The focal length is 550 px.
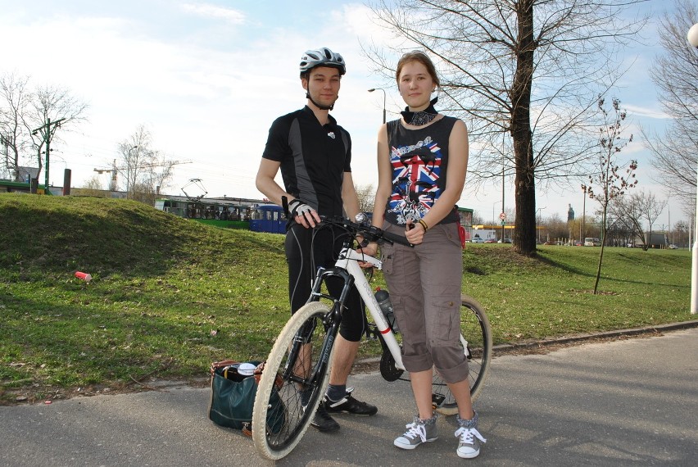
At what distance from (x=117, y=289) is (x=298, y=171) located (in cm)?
645

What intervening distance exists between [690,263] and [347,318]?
30.9 meters

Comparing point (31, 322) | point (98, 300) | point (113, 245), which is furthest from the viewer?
point (113, 245)

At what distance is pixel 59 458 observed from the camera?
2.78m

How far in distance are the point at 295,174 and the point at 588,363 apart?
393cm

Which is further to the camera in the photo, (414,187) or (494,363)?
(494,363)

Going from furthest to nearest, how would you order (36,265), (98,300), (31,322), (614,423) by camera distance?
(36,265)
(98,300)
(31,322)
(614,423)

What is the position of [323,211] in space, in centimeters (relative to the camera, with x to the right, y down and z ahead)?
(-17, -14, 352)

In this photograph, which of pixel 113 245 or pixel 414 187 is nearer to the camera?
pixel 414 187

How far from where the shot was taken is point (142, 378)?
4.17 metres

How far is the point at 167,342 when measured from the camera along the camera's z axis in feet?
17.2

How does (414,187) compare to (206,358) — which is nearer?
(414,187)

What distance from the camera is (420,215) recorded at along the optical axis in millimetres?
3281

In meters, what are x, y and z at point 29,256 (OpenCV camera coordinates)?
(-5.92, 0.43, 10.12)

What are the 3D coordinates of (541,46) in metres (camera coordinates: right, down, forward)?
(5.74, -5.59, 16.30)

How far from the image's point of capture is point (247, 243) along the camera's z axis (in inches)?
602

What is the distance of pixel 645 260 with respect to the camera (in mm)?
25641

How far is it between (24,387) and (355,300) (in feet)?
7.85

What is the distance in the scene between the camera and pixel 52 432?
3.07 metres

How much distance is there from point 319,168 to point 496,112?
574 inches

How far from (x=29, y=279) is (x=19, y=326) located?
3.69 metres

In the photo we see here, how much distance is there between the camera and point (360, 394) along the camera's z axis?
4180 mm

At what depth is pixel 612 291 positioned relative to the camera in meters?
13.8
